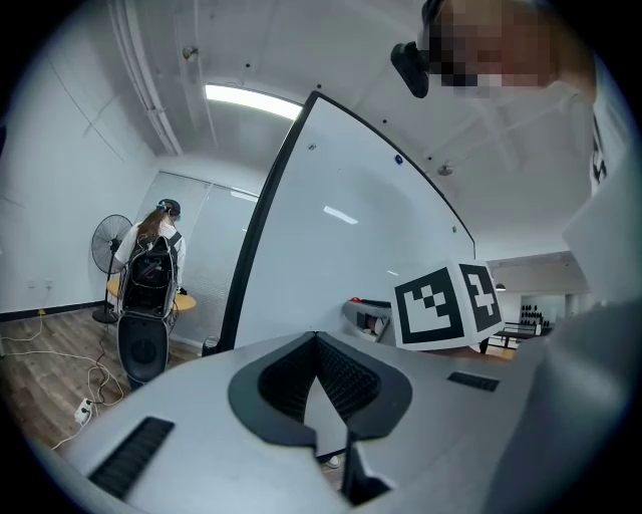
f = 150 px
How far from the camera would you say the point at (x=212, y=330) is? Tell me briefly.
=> 66.8 in from the camera.
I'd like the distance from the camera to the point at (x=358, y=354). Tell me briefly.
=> Depth: 2.8 in.
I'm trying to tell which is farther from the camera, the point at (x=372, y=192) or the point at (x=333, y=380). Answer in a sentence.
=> The point at (x=372, y=192) is the farther one.
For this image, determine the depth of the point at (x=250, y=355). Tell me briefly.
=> About 2.6 in.
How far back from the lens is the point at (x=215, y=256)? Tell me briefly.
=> Looks like 74.8 in.
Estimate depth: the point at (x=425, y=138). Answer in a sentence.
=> I'd estimate 64.4 in.
